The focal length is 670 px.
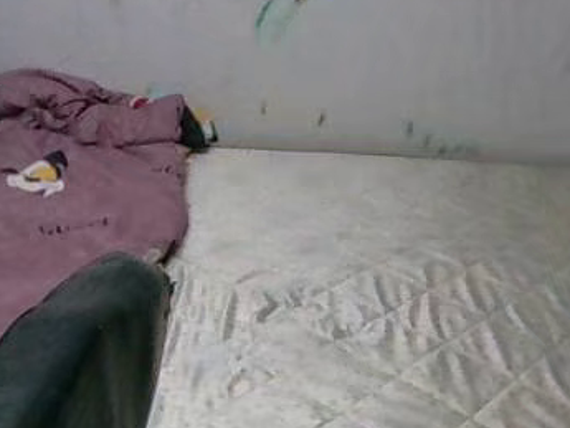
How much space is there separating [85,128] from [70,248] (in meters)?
0.391

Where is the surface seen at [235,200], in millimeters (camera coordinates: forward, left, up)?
(1135, 82, 21)

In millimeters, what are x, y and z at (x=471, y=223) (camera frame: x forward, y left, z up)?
(1092, -308, -17)

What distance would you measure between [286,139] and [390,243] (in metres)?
0.444

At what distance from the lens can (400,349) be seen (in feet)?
2.556

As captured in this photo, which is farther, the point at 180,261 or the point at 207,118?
the point at 207,118

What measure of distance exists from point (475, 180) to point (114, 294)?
4.089 ft

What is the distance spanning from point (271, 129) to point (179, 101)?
0.677ft

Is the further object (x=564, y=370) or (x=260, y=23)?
(x=260, y=23)

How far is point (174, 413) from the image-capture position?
0.675 meters

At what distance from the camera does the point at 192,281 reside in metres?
0.901

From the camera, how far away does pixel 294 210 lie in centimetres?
111.1

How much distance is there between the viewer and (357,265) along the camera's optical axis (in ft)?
3.131

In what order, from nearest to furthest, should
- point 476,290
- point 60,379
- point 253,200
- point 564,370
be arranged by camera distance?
1. point 60,379
2. point 564,370
3. point 476,290
4. point 253,200

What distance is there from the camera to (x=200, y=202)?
3.685 feet

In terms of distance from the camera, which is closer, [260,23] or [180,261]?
[180,261]

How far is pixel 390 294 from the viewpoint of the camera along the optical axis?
34.96 inches

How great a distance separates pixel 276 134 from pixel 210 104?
0.142 meters

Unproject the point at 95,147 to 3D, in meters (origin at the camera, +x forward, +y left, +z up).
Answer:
(1.213, 0.331, 0.114)

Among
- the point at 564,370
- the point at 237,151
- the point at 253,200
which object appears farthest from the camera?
the point at 237,151

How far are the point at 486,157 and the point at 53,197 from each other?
844 mm

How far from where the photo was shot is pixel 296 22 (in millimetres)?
1290

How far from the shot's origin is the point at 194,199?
3.724ft
